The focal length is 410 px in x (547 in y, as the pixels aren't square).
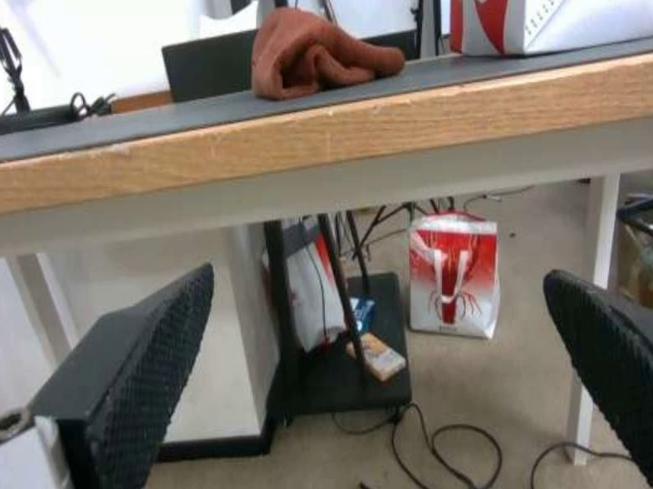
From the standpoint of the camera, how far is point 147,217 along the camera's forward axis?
286mm

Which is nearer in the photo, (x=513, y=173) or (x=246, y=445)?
(x=513, y=173)

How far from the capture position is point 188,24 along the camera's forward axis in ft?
3.215

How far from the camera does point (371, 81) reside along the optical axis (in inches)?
15.43

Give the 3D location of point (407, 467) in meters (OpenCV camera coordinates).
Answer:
(0.210, 0.433, 1.021)

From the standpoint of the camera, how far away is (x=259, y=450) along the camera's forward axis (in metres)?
1.094

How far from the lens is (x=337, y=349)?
4.189ft

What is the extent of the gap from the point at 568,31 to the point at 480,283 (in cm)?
108.4

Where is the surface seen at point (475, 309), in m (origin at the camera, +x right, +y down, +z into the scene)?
(0.511, 0.167, 1.358)

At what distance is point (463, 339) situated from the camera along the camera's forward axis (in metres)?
1.356

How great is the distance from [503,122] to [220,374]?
3.008 feet

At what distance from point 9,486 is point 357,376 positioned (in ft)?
3.754

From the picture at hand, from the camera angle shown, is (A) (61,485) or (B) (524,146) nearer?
(A) (61,485)

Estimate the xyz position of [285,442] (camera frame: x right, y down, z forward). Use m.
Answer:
(-0.115, 0.424, 1.141)

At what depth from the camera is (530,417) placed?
1.063 m

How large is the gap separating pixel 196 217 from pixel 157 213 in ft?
0.087

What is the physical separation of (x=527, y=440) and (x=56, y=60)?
4.512ft

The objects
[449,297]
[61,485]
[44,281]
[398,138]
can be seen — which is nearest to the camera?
[61,485]

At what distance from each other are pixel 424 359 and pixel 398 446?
0.302m

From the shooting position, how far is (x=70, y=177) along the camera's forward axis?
0.884 feet

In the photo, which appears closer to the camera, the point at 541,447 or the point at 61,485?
the point at 61,485

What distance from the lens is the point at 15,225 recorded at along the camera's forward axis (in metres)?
0.291

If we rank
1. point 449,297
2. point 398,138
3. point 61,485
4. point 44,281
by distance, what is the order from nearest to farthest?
point 61,485 → point 398,138 → point 44,281 → point 449,297
